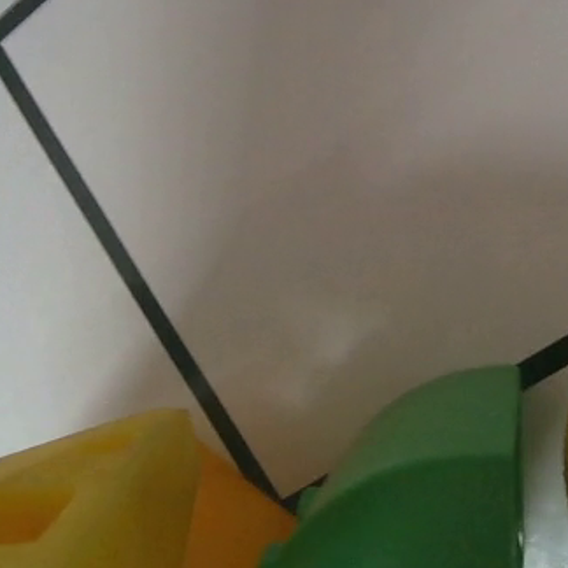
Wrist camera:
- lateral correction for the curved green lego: 0.4 cm to the right.
